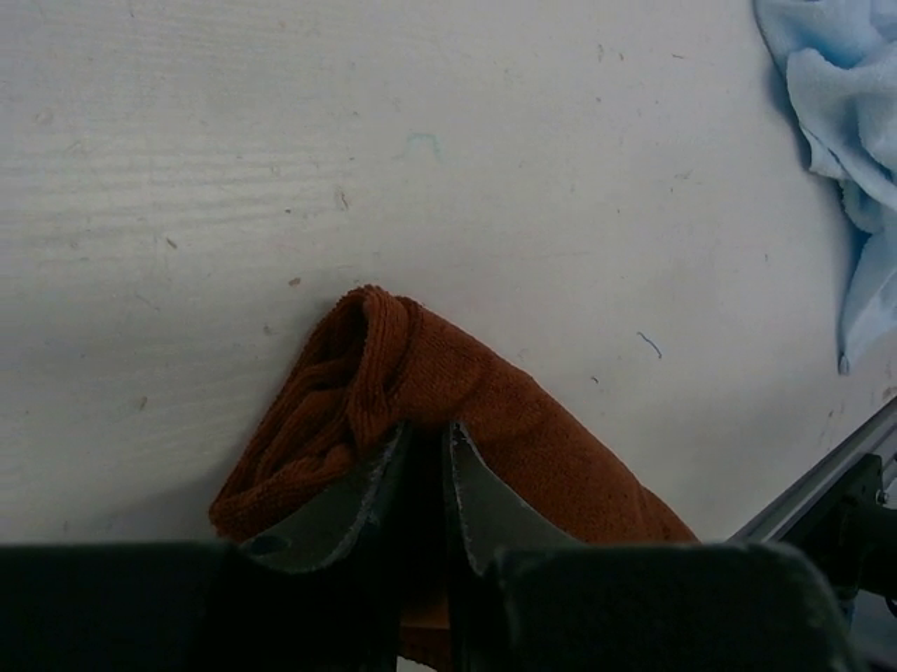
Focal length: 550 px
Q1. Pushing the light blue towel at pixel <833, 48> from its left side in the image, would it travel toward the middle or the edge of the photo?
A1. the edge

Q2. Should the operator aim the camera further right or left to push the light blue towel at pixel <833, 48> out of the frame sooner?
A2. left

